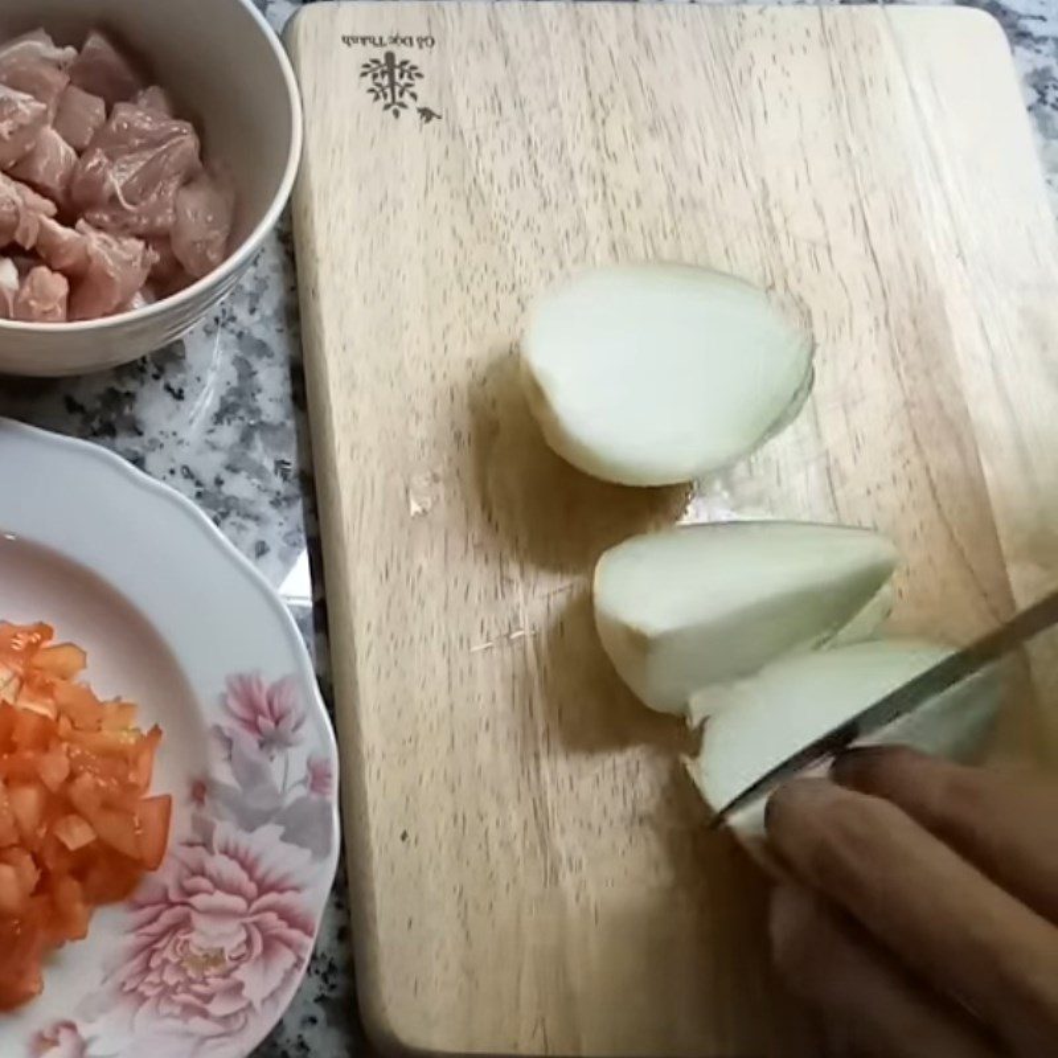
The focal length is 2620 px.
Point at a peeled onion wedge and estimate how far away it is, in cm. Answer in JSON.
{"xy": [825, 706], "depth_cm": 68.2}
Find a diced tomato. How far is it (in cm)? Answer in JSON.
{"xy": [154, 829], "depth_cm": 64.0}
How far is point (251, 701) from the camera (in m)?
0.657
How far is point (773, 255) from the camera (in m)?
0.772
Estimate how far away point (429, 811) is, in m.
0.669
